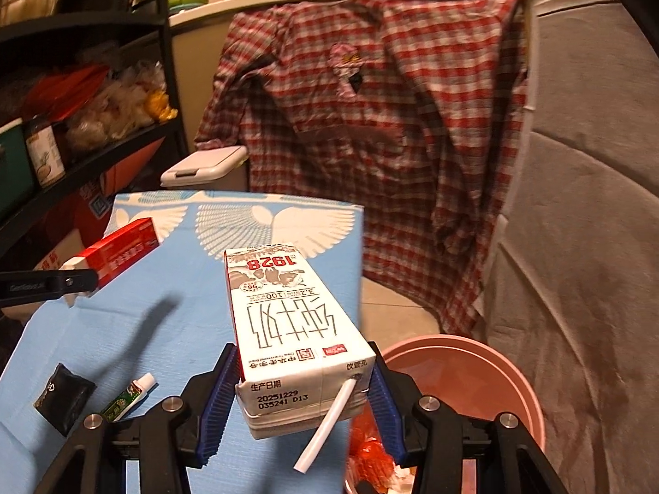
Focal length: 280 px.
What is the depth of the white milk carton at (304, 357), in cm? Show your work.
True span ~ 4.8 cm
Opposite edges: (239, 363), (372, 351)
Span in pixels = sqrt((372 - 239)**2 + (363 - 351)**2) = 134 px
Distance from the camera = focal length * true span / span in pixels = 280 * 4.8 / 134 = 10.0 cm
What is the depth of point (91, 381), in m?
0.232
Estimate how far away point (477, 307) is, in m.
0.444
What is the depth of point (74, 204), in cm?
49.9
